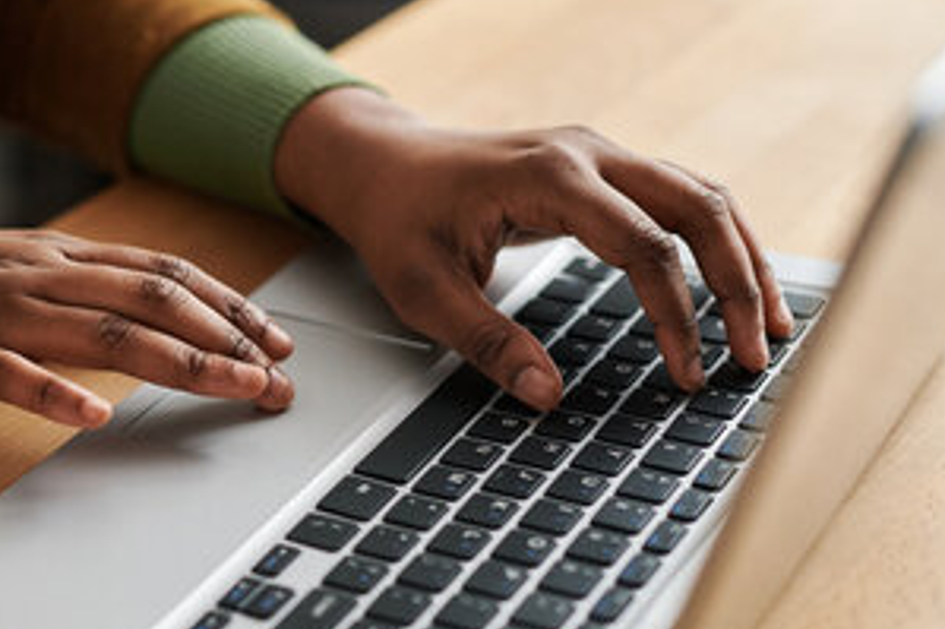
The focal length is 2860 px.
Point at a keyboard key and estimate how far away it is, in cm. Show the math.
Location: (428, 428)
Edges: (365, 475), (481, 377)
Apparent span = √((481 - 365)² + (475 - 377)²) = 152 px
True span ≈ 5.0 cm
Distance = focal length · true span / apparent span = 2860 · 5.0 / 152 = 94.1 cm
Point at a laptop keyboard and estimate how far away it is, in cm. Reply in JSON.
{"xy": [510, 516], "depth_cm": 88.8}
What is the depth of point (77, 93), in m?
1.230
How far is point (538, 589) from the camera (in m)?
0.851
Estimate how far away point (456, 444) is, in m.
0.933
